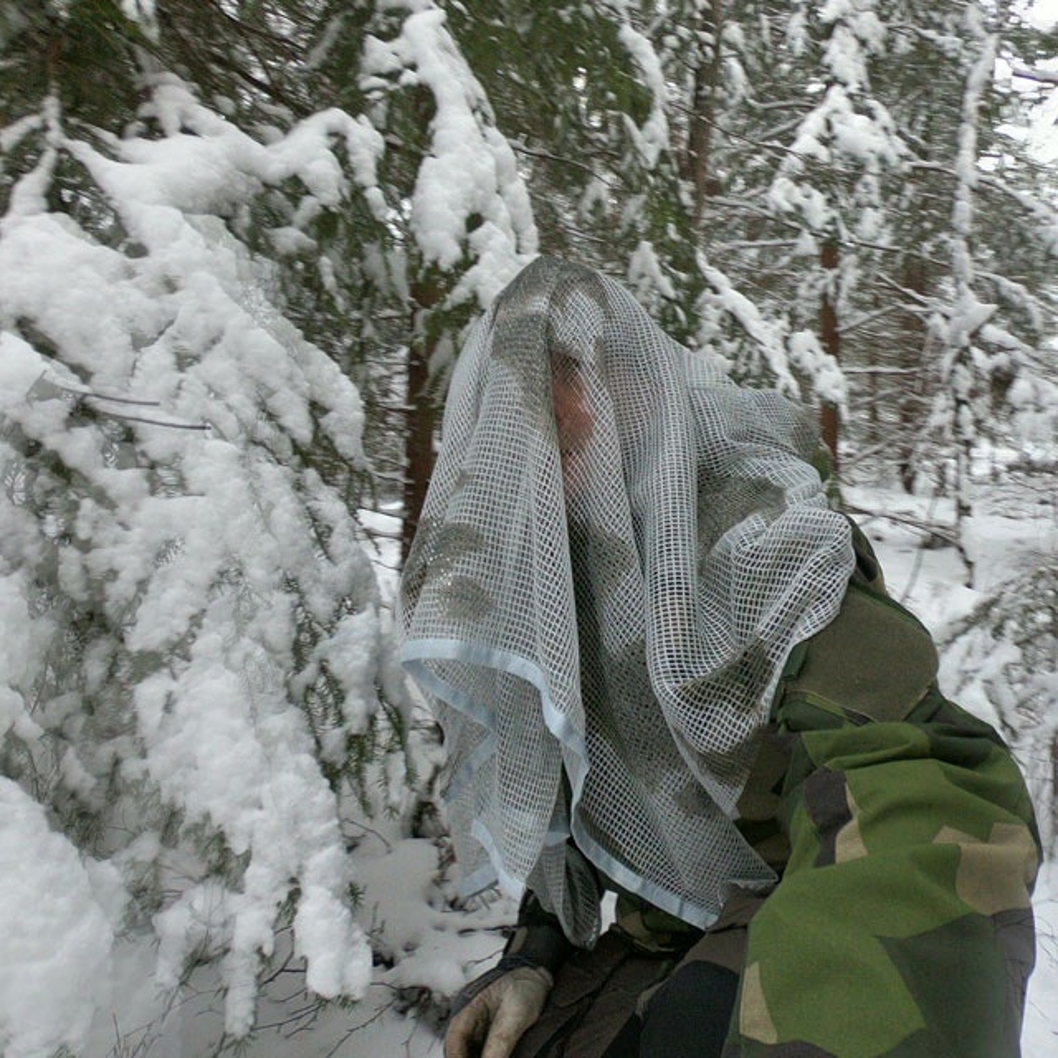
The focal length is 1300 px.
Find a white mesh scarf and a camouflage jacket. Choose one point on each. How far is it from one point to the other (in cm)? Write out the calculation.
White mesh scarf: pixel (610, 600), depth ≈ 140.0 cm
Camouflage jacket: pixel (890, 862), depth ≈ 109.3 cm
Offset across the image ≈ 29.6 cm
Depth offset = 140.0 - 109.3 = 30.7 cm
Distance = sqrt(offset across the image^2 + depth offset^2) = sqrt(29.6^2 + 30.7^2) = 42.6 cm
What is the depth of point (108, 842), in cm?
159.8
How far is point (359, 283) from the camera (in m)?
2.019
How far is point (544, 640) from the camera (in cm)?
136.0
